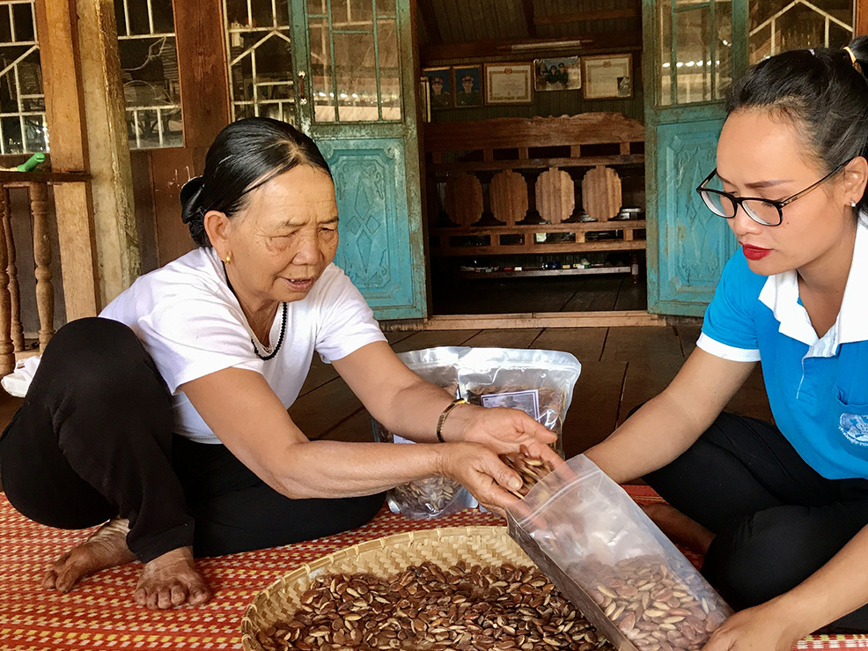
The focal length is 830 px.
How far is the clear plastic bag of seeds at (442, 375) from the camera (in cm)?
188.4
